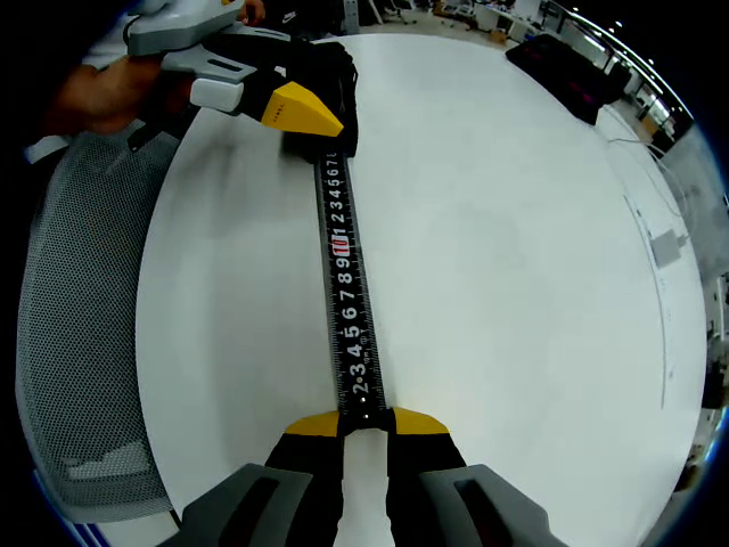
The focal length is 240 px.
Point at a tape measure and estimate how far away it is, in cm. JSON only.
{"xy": [360, 396], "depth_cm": 10.9}
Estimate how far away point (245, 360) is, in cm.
13.3
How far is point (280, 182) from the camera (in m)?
0.16
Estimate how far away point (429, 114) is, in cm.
17.6
